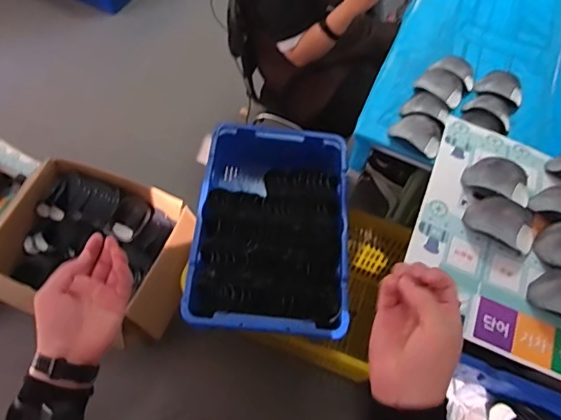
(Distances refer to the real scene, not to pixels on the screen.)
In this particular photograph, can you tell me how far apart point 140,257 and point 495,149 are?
110.8 cm

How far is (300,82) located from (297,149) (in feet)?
0.841

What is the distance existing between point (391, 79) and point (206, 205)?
2.198ft

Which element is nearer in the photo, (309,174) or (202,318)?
(202,318)

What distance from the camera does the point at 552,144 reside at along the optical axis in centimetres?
135.7

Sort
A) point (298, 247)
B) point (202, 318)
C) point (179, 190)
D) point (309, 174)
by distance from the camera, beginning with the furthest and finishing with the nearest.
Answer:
point (179, 190)
point (309, 174)
point (298, 247)
point (202, 318)

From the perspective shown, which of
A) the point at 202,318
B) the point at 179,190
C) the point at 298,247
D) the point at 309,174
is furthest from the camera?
the point at 179,190

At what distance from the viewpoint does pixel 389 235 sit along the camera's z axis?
164.5cm

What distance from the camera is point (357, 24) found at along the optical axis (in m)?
1.668

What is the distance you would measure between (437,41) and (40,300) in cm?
144.2

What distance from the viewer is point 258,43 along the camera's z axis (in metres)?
1.617

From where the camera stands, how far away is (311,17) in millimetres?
1519

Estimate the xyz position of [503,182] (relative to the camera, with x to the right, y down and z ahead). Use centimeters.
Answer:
(48.7, -6.0, 102.6)

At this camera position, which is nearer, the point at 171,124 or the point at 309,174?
the point at 309,174

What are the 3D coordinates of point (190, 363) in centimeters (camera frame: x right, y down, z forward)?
(-32.7, 55.9, 171.1)

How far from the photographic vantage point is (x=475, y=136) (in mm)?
1118

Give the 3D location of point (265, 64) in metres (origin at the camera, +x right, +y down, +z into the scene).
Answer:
(-0.053, -0.513, 1.662)

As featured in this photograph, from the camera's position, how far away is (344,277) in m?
1.300

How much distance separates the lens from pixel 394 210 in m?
1.978

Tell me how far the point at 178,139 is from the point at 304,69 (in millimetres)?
1012

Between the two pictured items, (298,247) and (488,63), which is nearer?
(298,247)

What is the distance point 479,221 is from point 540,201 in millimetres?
164

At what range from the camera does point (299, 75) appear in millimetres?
1647
